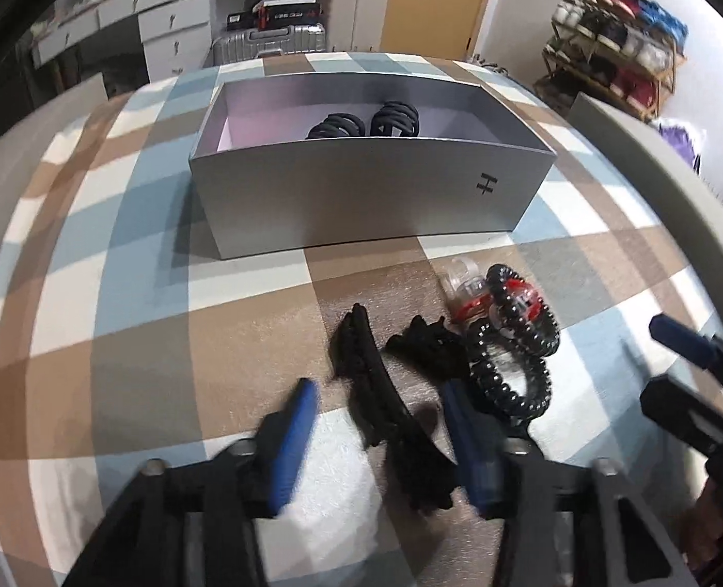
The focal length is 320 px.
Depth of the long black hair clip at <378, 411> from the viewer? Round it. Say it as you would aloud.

Twelve centimetres

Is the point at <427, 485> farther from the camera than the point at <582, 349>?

No

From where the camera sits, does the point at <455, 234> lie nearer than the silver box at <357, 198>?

No

